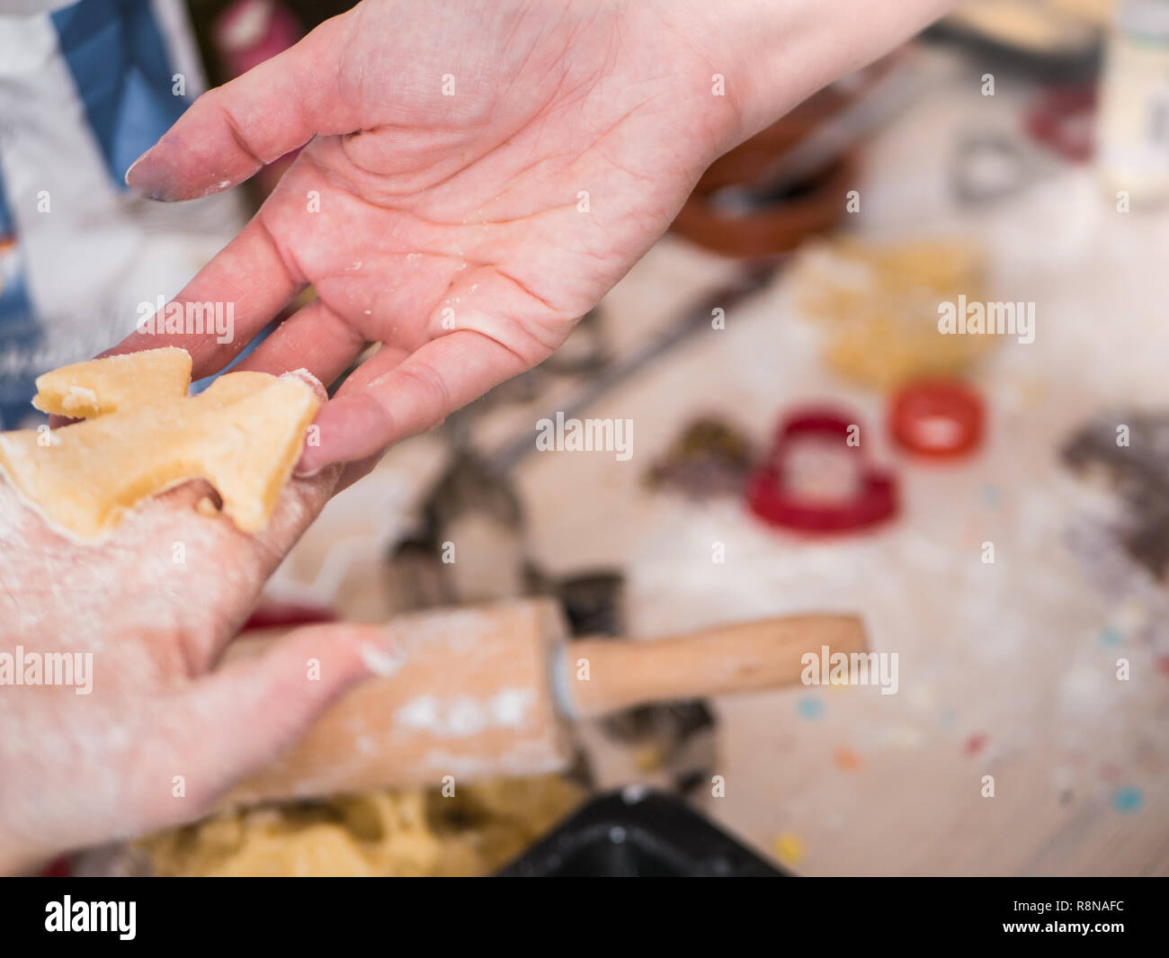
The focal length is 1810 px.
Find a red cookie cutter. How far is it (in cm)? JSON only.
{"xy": [819, 513], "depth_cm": 80.1}
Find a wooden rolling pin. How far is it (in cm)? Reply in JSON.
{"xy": [518, 693], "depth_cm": 61.2}
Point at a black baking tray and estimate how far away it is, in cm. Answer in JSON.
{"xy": [638, 842], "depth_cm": 59.4}
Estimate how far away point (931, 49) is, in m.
1.127
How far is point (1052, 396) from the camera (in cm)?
87.5
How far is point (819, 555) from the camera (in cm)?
80.2
